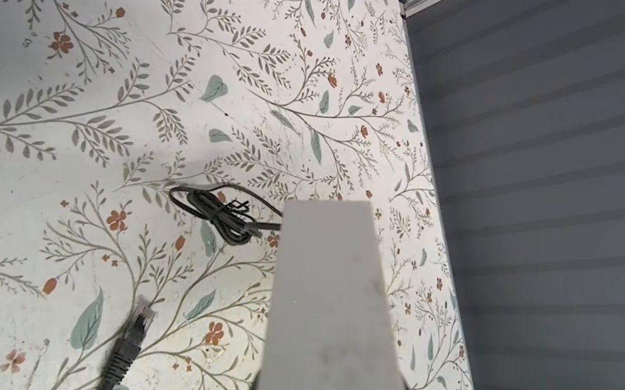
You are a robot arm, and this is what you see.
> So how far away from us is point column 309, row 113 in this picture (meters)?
The camera is 0.449 m from point column 309, row 113.
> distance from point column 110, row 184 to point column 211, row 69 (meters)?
Close to 0.130 m.
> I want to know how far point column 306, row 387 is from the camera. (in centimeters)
6.7 cm from the camera.
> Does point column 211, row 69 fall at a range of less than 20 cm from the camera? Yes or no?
No
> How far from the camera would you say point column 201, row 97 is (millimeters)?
I'd estimate 349 mm.
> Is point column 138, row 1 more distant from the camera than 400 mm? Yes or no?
No
